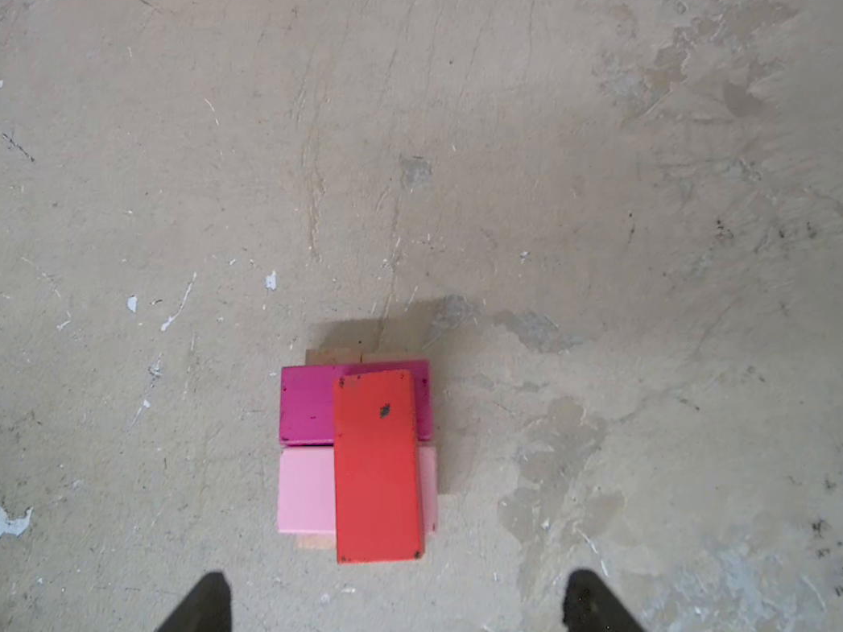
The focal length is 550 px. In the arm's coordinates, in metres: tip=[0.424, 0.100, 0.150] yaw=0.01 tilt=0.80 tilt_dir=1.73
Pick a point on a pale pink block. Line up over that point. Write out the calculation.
Pale pink block: pixel (307, 480)
Where the gripper would land: (434, 542)
Error right in the image: about -0.048 m
Error up in the image: about 0.020 m
Image right, in the arm's axes = (cos(yaw), sin(yaw)) = (cos(0.01), sin(0.01)) = (1.000, 0.010)
Image up, in the arm's axes = (-sin(yaw), cos(yaw)) = (-0.010, 1.000)
Move = error right * image right + error up * image up = -0.048 * (1.000, 0.010) + 0.020 * (-0.010, 1.000) = (-0.048, 0.020) m
New position = tip + move = (0.424, 0.100) + (-0.048, 0.020) = (0.376, 0.120) m
Distance to move = sqrt((-0.048)^2 + 0.020^2) = 0.052 m
Lined up before moving (within 0.02 m)? 0.052 >= 0.02, so no
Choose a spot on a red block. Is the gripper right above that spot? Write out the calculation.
Red block: pixel (372, 399)
Where the gripper would land: (434, 542)
Error right in the image: about -0.020 m
Error up in the image: about 0.046 m
Image right, in the arm's axes = (cos(yaw), sin(yaw)) = (cos(0.01), sin(0.01)) = (1.000, 0.010)
Image up, in the arm's axes = (-sin(yaw), cos(yaw)) = (-0.010, 1.000)
Move = error right * image right + error up * image up = -0.020 * (1.000, 0.010) + 0.046 * (-0.010, 1.000) = (-0.020, 0.046) m
New position = tip + move = (0.424, 0.100) + (-0.020, 0.046) = (0.404, 0.146) m
Distance to move = sqrt((-0.020)^2 + 0.046^2) = 0.050 m
Lined up (within 0.02 m)? 0.050 >= 0.02, so no
